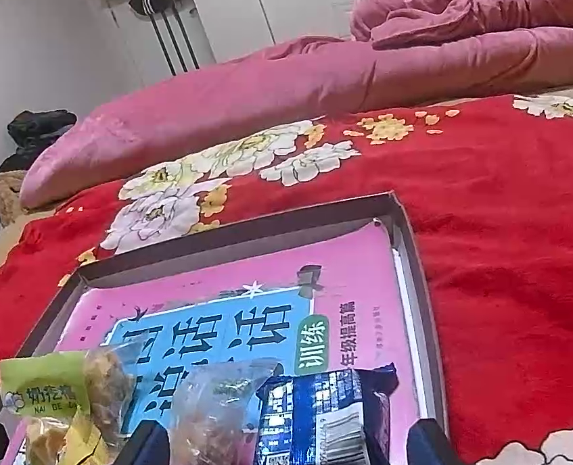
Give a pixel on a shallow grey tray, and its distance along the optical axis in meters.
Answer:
(424, 317), 0.202 meters

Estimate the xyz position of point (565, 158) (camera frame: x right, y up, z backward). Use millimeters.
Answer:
(253, 82, -319)

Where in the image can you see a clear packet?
[222, 419]

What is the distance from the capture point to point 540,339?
7.33 inches

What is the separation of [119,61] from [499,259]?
11.842 feet

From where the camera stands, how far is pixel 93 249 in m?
0.450

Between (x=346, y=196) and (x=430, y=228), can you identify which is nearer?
(x=430, y=228)

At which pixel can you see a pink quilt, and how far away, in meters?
[498, 19], 0.650 meters

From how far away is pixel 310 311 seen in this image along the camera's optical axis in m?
0.262

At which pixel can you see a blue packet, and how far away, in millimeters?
[330, 432], 153 millimeters

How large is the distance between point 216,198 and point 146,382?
0.227 m

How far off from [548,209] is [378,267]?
13.9cm

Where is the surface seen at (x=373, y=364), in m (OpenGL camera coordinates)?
(0.046, -0.069, -0.208)

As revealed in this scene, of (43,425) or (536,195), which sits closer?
(43,425)

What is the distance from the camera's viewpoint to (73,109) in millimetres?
2548

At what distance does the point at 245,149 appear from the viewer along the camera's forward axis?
0.568m

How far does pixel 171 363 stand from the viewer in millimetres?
256

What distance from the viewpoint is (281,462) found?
0.148 meters

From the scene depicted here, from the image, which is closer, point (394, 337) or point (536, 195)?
point (394, 337)

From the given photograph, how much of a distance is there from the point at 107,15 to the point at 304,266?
3586 mm

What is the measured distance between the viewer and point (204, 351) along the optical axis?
0.257 meters
